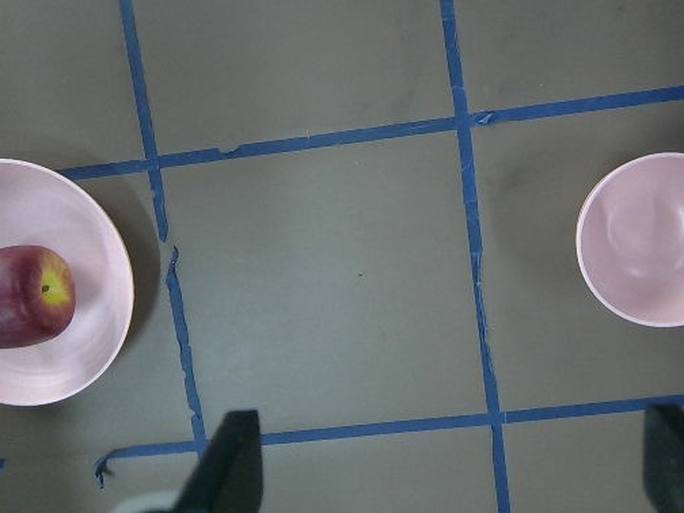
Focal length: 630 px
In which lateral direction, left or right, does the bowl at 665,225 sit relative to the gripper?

Right.

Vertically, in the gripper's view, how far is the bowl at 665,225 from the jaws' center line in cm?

0.2 centimetres up.

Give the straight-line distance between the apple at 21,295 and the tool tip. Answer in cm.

About 38.7 centimetres.

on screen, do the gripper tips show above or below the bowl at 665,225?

Below.

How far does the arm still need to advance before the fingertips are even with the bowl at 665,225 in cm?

About 31.3 centimetres.

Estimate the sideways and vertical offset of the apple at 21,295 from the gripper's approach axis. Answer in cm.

27.7 centimetres left; 4.0 centimetres down.

